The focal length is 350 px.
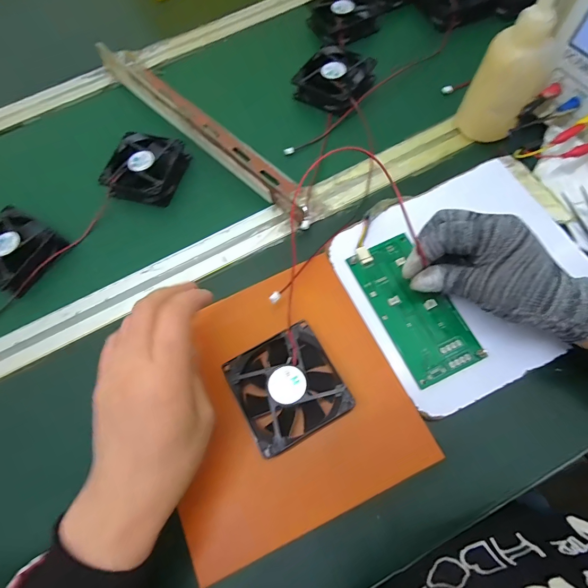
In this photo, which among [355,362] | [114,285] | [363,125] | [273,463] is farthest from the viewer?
[363,125]

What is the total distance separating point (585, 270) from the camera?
0.32 metres

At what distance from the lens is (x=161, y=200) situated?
40.8 cm

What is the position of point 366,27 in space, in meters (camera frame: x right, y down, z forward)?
(0.102, -0.371, 0.485)

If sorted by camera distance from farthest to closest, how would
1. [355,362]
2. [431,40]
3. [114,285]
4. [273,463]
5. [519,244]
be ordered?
[431,40] > [114,285] > [355,362] > [273,463] > [519,244]

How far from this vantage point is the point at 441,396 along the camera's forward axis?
0.29 meters

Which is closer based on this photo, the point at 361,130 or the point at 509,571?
the point at 509,571

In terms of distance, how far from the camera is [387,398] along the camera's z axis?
11.39 inches

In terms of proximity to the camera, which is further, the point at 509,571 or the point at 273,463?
the point at 273,463

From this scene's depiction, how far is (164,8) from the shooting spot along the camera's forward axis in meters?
0.65

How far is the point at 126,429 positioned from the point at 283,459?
5.13 inches

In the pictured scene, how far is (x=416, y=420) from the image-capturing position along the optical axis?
28.0 centimetres

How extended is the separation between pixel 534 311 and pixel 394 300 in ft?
0.34

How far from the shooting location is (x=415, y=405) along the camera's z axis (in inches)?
11.26

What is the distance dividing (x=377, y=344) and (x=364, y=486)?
113 mm

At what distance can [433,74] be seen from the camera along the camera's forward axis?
53.5cm

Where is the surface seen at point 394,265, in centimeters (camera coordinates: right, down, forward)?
(9.5, -2.7, 33.0)

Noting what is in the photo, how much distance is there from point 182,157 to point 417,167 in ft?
0.92

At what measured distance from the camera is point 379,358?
0.987ft

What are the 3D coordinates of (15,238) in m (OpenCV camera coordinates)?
(-0.301, -0.061, 0.377)

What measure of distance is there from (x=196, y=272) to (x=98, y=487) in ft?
0.70

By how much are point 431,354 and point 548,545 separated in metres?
0.14

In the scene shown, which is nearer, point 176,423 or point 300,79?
point 176,423
